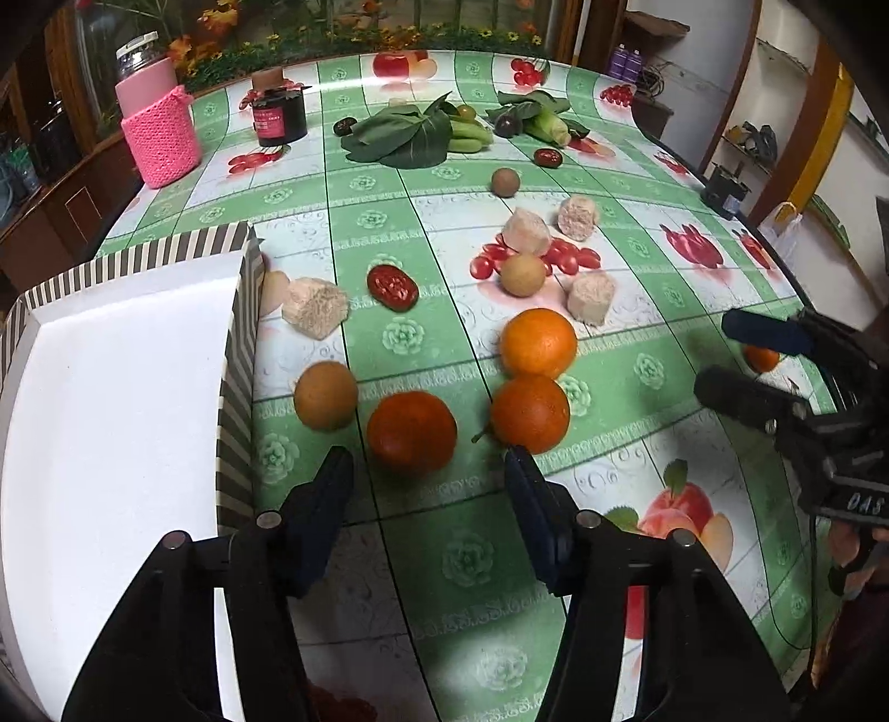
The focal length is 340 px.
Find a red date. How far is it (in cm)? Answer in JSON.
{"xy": [390, 284], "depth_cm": 16.3}
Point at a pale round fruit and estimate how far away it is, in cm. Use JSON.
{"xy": [325, 394], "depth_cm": 12.3}
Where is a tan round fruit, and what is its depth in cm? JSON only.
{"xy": [504, 181], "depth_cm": 22.1}
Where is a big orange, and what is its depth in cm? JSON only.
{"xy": [538, 342], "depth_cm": 13.2}
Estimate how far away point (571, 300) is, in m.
0.169
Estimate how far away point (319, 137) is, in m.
0.294
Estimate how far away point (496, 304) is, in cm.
17.7
